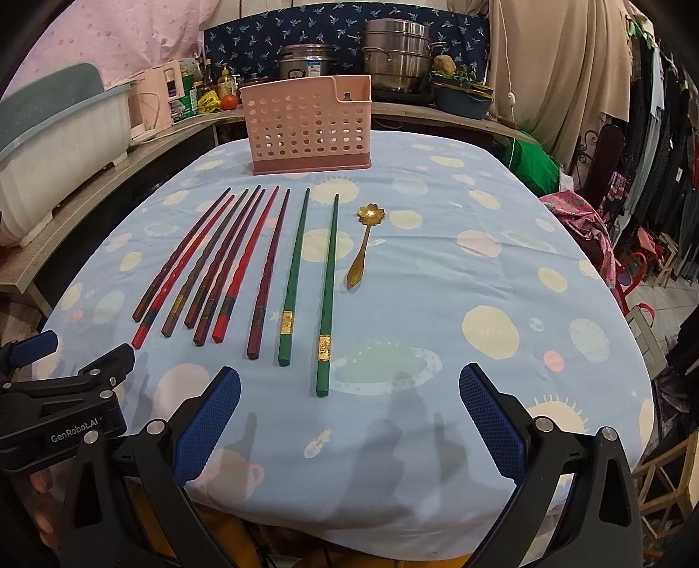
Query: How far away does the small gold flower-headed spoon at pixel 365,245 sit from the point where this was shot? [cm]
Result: Around 24.7 centimetres.
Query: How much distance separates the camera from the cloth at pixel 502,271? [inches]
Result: Around 8.7 inches.
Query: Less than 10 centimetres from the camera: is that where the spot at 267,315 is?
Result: No.
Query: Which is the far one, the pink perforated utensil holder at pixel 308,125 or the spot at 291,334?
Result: The pink perforated utensil holder at pixel 308,125.
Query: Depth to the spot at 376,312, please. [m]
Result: Around 0.194 metres.
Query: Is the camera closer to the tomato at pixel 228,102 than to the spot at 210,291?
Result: No.
